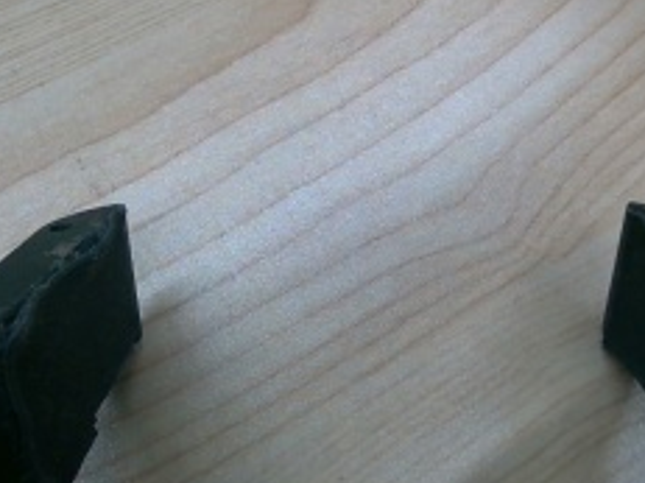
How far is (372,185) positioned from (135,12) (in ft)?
0.215

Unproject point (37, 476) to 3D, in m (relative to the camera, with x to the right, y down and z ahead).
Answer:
(-0.030, 0.025, 0.064)

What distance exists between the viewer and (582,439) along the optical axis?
0.302ft

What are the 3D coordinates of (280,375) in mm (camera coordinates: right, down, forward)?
(-7, 22, 97)

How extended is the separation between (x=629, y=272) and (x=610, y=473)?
0.105 feet

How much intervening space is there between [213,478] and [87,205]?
0.177 feet

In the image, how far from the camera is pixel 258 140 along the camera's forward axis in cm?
11.7

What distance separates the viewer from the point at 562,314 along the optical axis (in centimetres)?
10.1

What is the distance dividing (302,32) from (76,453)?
0.306 ft

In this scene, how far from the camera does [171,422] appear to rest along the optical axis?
94mm

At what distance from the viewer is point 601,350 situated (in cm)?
9.8

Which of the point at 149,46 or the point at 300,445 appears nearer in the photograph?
the point at 300,445

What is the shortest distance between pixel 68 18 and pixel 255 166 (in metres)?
0.056

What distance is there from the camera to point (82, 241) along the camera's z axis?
77mm

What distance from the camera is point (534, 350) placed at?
0.099 metres

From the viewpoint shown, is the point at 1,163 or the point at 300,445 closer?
the point at 300,445

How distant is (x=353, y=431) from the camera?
93mm

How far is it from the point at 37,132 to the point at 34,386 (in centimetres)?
6.9

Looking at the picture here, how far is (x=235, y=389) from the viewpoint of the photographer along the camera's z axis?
0.096 meters

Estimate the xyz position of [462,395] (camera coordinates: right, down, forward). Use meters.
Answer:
(0.022, 0.024, 0.095)
